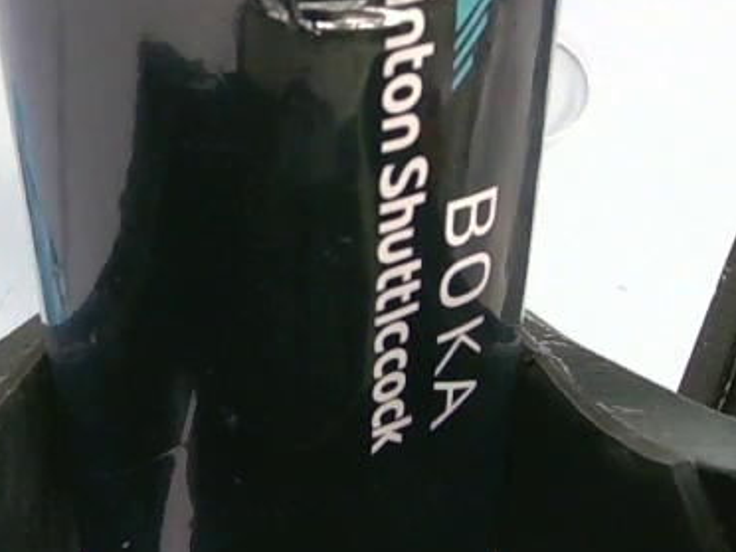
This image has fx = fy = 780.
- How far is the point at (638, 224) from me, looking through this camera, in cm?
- Around 35 cm.
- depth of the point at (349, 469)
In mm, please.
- 87 mm or so.
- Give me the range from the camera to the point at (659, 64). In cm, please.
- Depth: 37 cm.
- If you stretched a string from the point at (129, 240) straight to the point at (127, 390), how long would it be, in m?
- Close to 0.02 m.
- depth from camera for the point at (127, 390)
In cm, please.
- Roughly 9 cm from the viewpoint.
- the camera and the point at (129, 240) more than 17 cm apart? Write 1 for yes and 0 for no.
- 0
